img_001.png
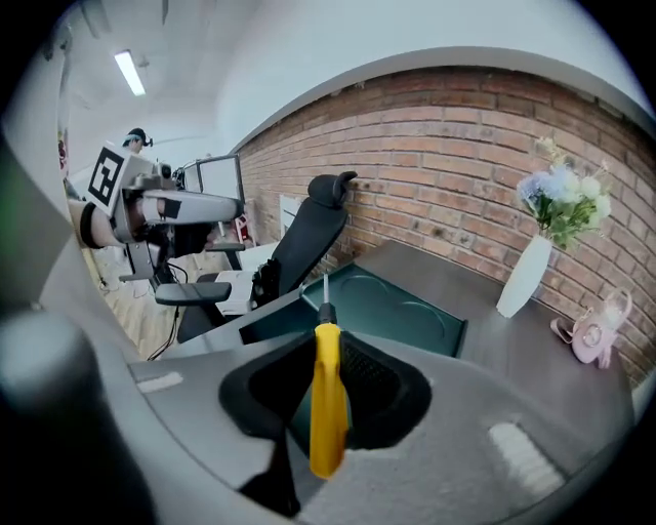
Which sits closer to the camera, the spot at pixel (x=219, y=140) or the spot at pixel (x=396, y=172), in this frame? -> spot at pixel (x=396, y=172)
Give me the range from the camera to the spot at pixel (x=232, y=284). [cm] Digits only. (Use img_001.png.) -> 70.6
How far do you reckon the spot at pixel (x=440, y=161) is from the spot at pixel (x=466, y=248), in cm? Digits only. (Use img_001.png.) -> 30.7
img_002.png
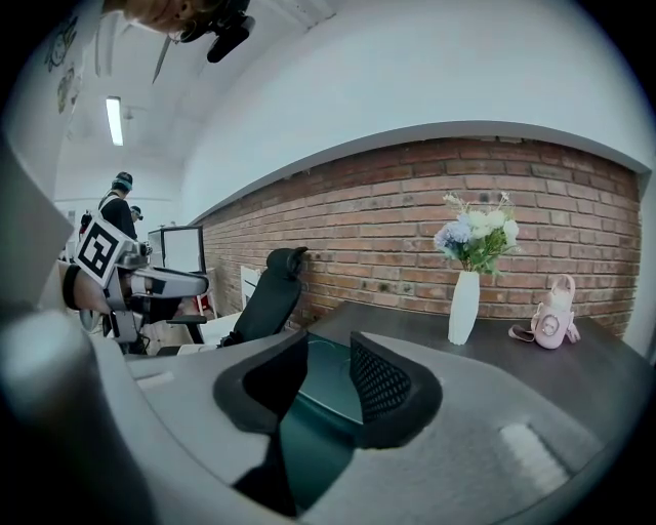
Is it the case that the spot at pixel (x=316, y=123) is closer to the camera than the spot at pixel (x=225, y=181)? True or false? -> true
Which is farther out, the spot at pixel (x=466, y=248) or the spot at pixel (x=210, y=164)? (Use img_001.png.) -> spot at pixel (x=210, y=164)
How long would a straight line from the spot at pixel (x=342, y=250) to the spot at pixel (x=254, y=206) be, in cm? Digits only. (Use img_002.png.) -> 79.8
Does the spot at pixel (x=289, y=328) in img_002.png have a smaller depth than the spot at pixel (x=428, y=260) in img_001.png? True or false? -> false
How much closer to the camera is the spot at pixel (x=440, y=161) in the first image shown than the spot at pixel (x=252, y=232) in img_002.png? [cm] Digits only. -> 72.2
